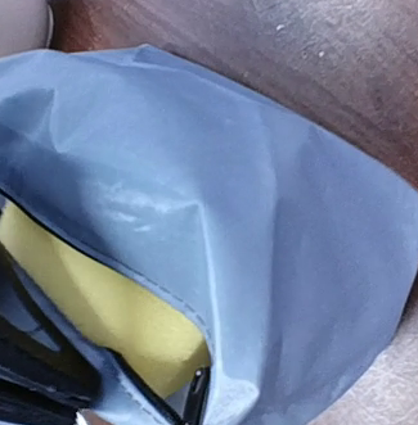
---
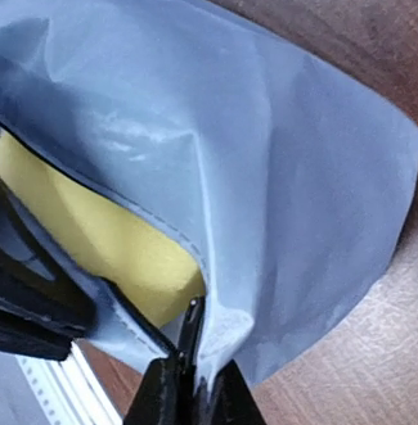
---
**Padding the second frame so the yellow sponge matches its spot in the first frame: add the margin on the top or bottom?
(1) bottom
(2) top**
2

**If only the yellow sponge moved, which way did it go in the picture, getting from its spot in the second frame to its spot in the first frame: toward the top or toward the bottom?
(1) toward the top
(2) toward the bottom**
2

